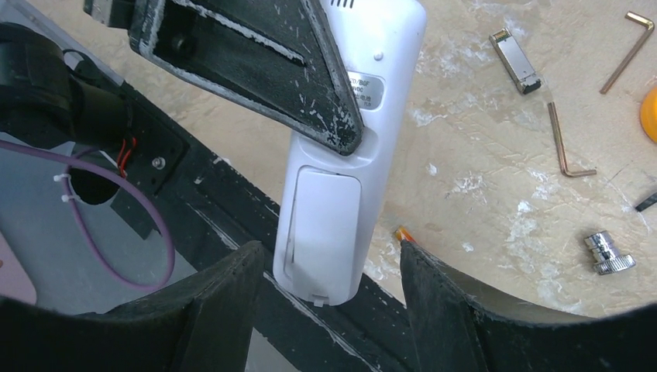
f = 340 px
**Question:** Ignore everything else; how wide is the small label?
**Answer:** About 1.1 centimeters

